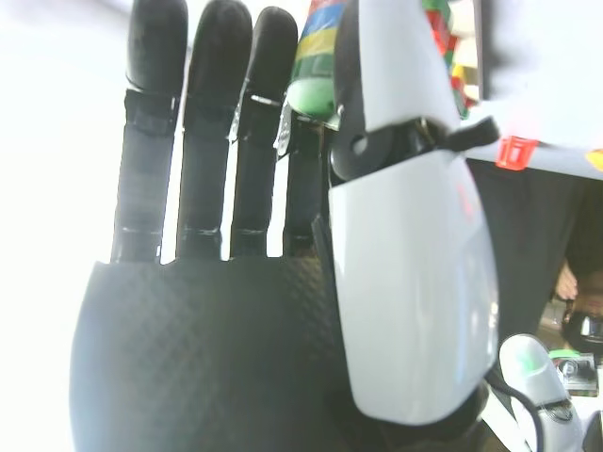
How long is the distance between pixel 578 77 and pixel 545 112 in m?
0.089

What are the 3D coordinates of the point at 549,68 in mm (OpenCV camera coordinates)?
(167, -114, 194)

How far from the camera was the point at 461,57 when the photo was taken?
0.193m

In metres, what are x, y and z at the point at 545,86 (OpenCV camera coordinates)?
(0.187, -0.115, 0.221)

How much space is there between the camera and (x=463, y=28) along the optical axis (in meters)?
0.163

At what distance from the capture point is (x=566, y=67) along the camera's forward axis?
18.8 centimetres

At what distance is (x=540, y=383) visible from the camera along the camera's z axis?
0.199 m

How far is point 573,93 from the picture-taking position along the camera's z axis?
22.3 cm

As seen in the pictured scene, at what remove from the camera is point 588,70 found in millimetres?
186

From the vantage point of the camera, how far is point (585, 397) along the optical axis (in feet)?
0.985

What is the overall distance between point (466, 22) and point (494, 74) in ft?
0.292

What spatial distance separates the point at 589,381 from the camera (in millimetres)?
304

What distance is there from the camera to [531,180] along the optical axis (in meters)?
0.708

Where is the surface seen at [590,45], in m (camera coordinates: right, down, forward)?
(0.163, -0.108, 0.160)
